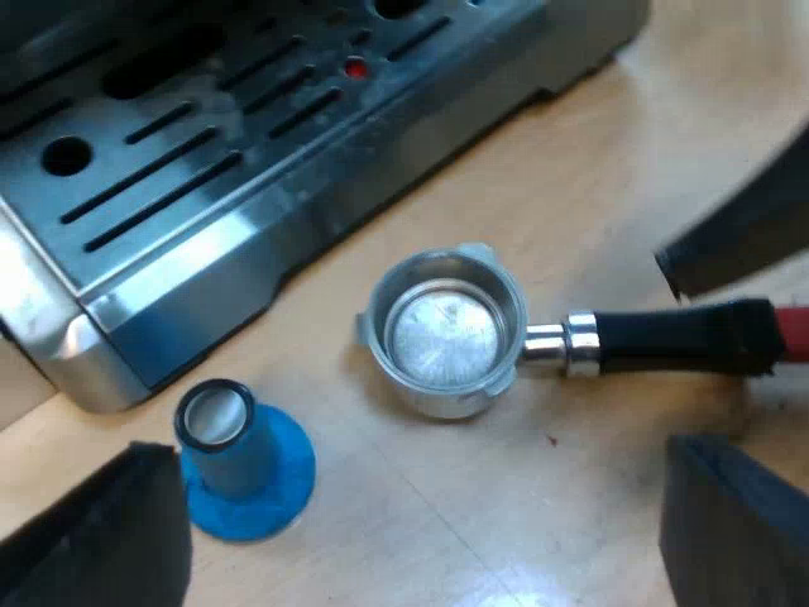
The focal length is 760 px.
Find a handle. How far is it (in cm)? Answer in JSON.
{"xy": [731, 338], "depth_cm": 29.4}
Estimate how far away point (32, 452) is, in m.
0.293
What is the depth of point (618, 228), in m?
0.349
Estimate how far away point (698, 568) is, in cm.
11.0
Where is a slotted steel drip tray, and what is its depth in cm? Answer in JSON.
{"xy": [192, 146], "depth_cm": 29.2}
